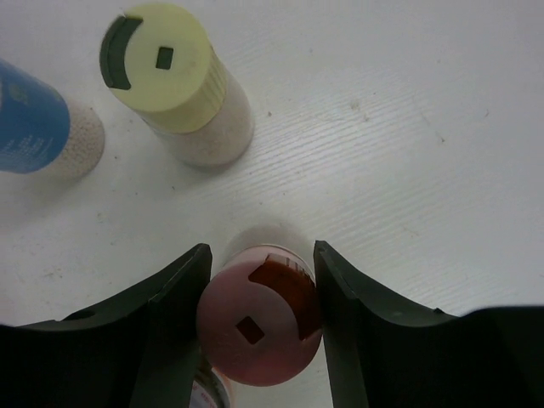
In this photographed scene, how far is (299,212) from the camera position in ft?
0.778

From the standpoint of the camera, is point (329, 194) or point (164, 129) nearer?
point (164, 129)

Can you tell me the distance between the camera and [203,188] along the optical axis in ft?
0.788

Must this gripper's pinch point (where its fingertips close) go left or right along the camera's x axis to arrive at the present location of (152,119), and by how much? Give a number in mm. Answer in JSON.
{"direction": "left", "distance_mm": 47}

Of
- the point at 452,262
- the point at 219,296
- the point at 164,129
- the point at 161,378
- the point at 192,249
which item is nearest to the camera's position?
the point at 161,378

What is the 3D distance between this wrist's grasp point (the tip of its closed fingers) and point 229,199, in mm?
97

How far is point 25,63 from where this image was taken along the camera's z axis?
248 millimetres

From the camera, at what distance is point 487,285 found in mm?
231

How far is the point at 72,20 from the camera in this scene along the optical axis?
247 mm

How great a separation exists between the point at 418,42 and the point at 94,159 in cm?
24.7

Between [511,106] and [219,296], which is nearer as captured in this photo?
[219,296]

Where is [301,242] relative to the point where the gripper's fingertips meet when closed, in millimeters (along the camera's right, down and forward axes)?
(25, 6, 87)

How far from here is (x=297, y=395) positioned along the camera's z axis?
0.233 meters

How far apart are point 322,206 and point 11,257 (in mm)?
231

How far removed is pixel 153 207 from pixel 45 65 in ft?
0.444

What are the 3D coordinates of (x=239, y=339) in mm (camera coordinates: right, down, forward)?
(-11, 43, 108)

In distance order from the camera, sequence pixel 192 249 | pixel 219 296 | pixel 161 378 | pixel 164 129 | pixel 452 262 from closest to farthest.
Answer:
1. pixel 161 378
2. pixel 219 296
3. pixel 192 249
4. pixel 164 129
5. pixel 452 262

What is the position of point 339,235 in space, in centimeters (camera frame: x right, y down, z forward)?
(4.7, 2.0, 23.6)

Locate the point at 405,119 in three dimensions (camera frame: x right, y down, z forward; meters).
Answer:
(0.094, -0.062, 0.237)

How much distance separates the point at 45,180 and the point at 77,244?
0.175 feet

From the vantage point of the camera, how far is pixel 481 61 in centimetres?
23.6

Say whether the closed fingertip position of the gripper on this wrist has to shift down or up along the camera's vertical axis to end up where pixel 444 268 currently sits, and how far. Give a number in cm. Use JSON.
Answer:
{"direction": "down", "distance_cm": 2.4}

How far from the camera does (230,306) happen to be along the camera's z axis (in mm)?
108

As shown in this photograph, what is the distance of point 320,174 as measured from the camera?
238 millimetres

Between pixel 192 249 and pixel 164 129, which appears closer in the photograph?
pixel 192 249

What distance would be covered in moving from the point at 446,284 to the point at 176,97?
212 mm

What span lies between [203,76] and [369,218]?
0.152 metres
